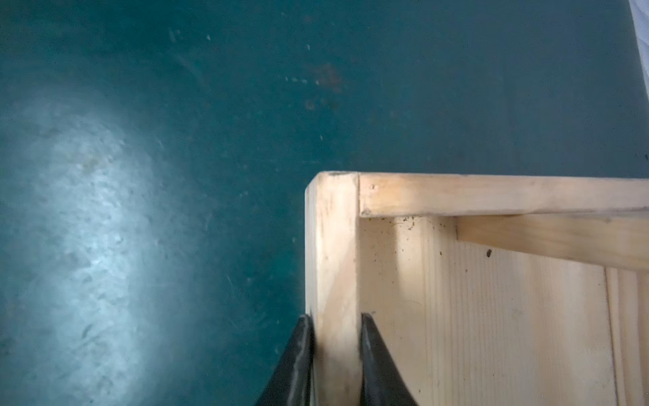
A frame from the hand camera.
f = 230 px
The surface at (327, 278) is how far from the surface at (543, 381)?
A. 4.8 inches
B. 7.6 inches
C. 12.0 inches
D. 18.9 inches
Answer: B
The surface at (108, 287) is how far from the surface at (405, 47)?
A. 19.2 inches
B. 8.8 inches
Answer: B
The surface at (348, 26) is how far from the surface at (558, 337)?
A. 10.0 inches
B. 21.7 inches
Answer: A
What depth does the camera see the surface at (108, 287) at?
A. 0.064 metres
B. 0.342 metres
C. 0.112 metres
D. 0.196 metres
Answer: C
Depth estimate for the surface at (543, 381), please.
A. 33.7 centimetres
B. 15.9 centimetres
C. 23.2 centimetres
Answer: B
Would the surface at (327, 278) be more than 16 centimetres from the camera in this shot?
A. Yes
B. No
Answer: B
